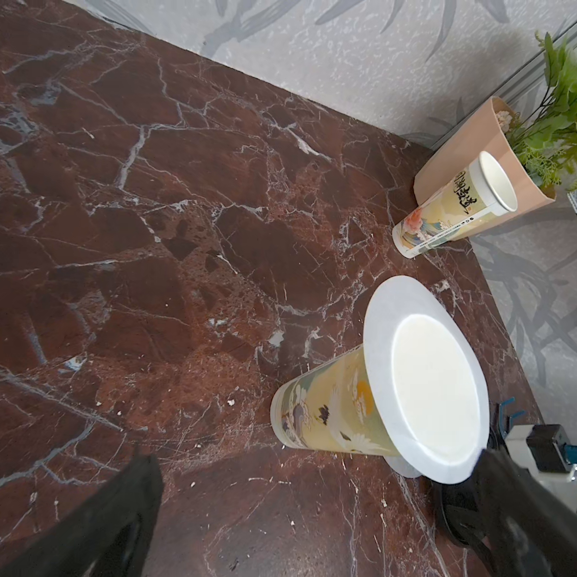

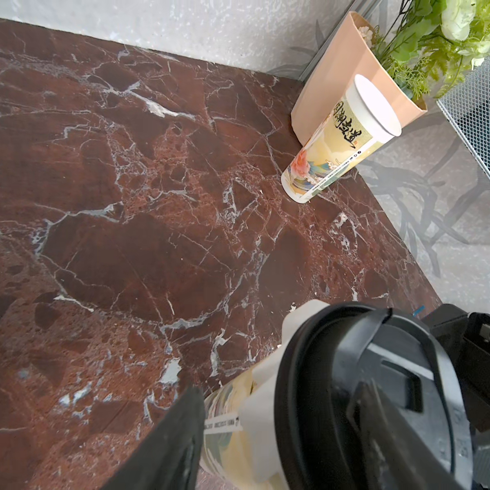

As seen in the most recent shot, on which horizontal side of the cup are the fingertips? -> left
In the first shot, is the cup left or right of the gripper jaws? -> right
